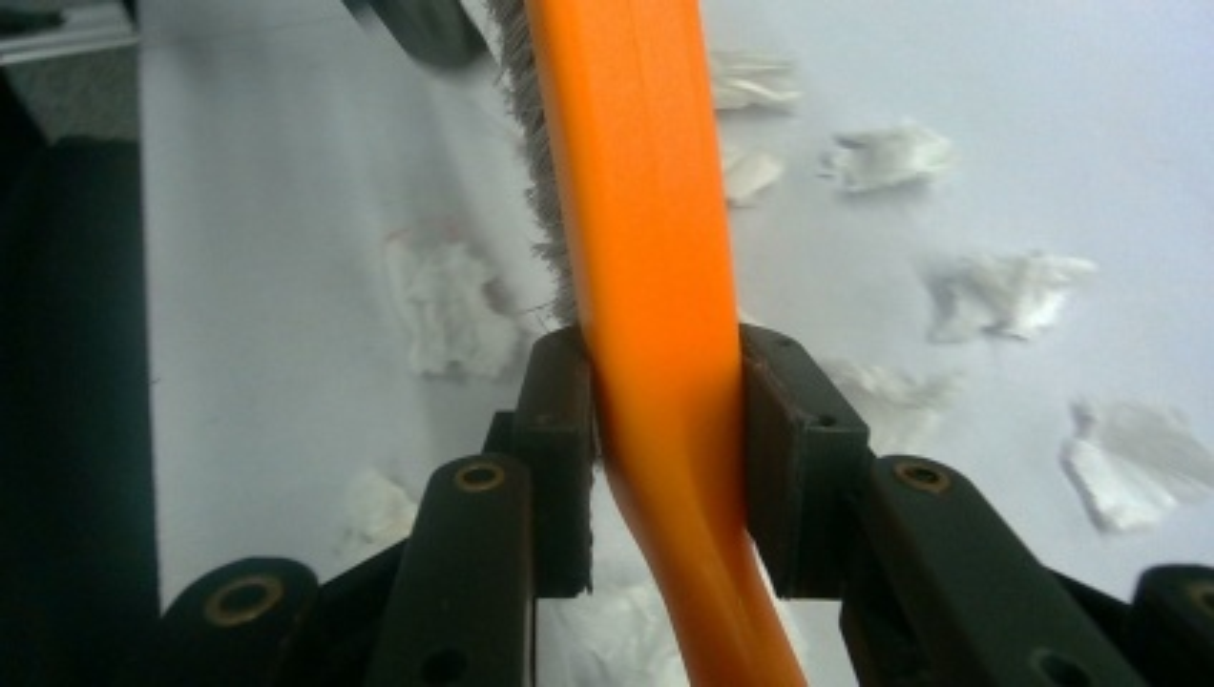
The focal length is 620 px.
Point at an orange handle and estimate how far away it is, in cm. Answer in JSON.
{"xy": [622, 64], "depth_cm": 8.1}
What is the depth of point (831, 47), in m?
0.280
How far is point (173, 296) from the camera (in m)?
0.217
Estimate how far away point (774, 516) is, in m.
0.081
